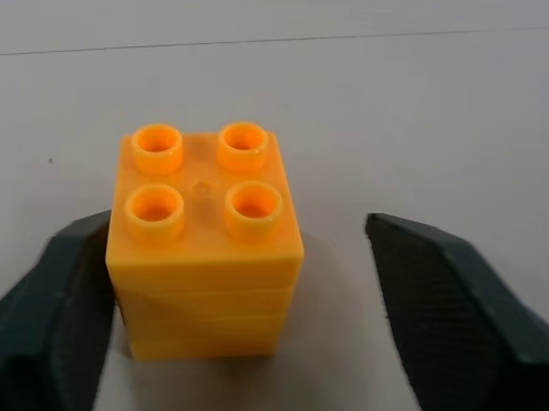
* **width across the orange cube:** 3.3 cm
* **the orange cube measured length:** 4.8 cm
